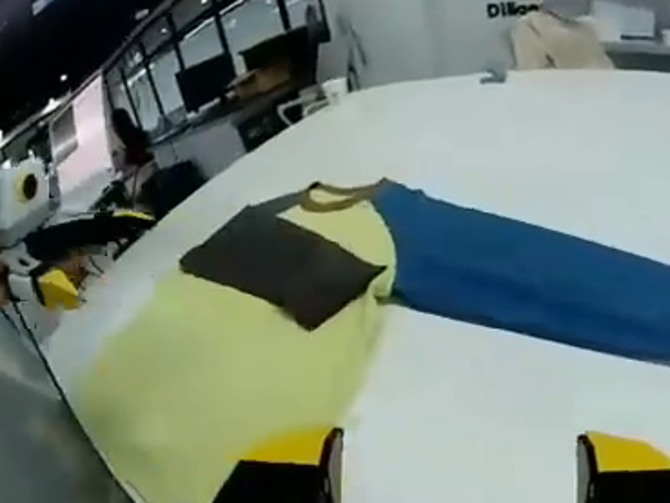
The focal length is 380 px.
the surface at x=300, y=88 z distance from camera: 248.5 centimeters
deeper object, the surface at x=226, y=175 vs the surface at x=561, y=49: the surface at x=561, y=49
the surface at x=186, y=39 range from camera: 423.4 centimeters
estimated depth of the surface at x=502, y=465: 17.1 centimeters
real distance the surface at x=300, y=88 to the surface at x=198, y=460: 257.4 centimeters
